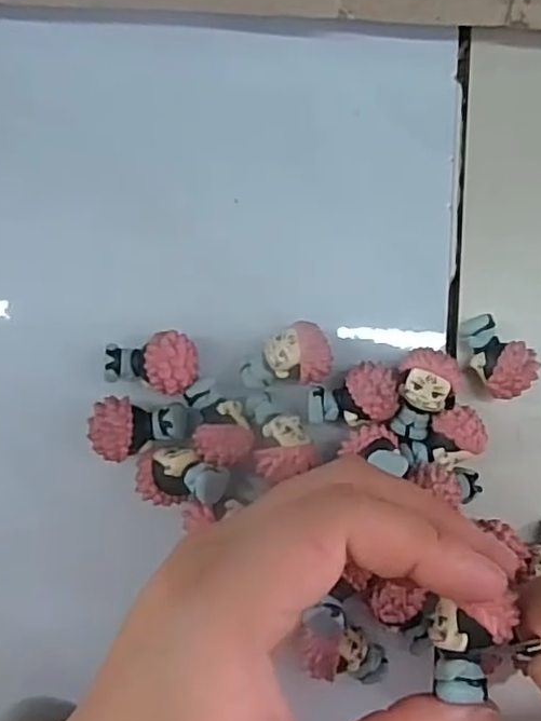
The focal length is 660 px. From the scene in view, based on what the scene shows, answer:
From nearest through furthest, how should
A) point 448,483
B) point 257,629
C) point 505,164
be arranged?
1. point 257,629
2. point 448,483
3. point 505,164

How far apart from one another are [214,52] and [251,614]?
0.179 meters

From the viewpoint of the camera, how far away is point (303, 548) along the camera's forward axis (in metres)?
0.128

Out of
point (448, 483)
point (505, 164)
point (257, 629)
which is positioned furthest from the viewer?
point (505, 164)

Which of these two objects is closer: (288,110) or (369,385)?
(369,385)

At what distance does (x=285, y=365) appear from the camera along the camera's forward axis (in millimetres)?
207

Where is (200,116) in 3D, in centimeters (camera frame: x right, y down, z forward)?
(-2.2, -8.2, 22.7)

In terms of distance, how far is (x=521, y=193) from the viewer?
0.220 metres

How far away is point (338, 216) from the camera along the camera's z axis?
0.742ft

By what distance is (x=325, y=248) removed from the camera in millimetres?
227

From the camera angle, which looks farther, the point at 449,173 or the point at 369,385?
the point at 449,173

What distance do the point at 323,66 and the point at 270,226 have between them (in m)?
0.056

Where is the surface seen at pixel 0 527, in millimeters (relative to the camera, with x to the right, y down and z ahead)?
(-89, 56, 232)

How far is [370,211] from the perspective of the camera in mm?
225

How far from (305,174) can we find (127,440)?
0.106 m

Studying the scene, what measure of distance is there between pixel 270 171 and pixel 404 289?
0.200 ft

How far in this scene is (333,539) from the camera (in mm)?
129

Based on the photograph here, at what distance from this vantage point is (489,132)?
0.733 ft

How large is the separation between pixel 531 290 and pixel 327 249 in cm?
7.2

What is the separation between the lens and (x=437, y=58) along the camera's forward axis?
8.84 inches

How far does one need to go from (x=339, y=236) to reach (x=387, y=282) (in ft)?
0.074

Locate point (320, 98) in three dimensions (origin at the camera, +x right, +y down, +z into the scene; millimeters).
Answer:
(18, -88, 224)

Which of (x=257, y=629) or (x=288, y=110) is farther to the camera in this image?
(x=288, y=110)
